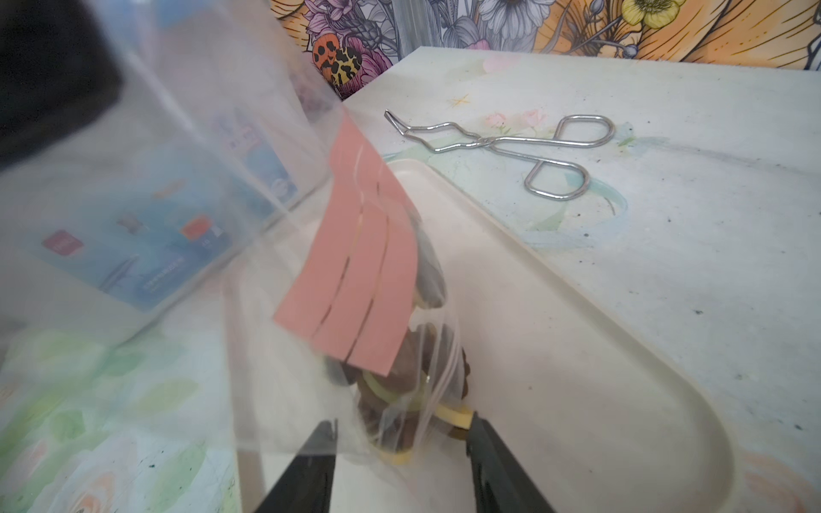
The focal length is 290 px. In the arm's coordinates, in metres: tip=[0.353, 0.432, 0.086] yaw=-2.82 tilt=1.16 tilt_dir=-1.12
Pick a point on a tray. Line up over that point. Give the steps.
Tray: pixel (617, 437)
Going straight down, the gripper lands at: (443, 462)
Error right in the image ≈ 0.083 m
Error up in the image ≈ 0.007 m
Image right, in the arm's axes = (cos(yaw), sin(yaw)) = (cos(-2.82), sin(-2.82)) = (-0.949, -0.316)
Image up, in the arm's axes = (-sin(yaw), cos(yaw)) = (0.316, -0.949)
Move = error right × image right + error up × image up = 0.083 × (-0.949, -0.316) + 0.007 × (0.316, -0.949) = (-0.077, -0.033) m
New position = tip + move = (0.353, 0.432) + (-0.077, -0.033) = (0.276, 0.399) m
Length of the move = √((-0.077)² + (-0.033)²) = 0.084 m
Lined up before the move (within 0.02 m)? 0.084 ≥ 0.02, so no
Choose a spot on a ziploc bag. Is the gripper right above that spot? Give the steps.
Ziploc bag: pixel (163, 195)
Going straight down, the gripper lands at: (443, 462)
Error right in the image ≈ -0.195 m
Error up in the image ≈ 0.162 m
Image right, in the arm's axes = (cos(yaw), sin(yaw)) = (cos(-2.82), sin(-2.82)) = (-0.949, -0.316)
Image up, in the arm's axes = (-sin(yaw), cos(yaw)) = (0.316, -0.949)
Move = error right × image right + error up × image up = -0.195 × (-0.949, -0.316) + 0.162 × (0.316, -0.949) = (0.236, -0.092) m
New position = tip + move = (0.353, 0.432) + (0.236, -0.092) = (0.589, 0.340) m
Length of the move = √(0.236² + (-0.092)²) = 0.253 m
Lined up (within 0.02 m)? 0.253 ≥ 0.02, so no
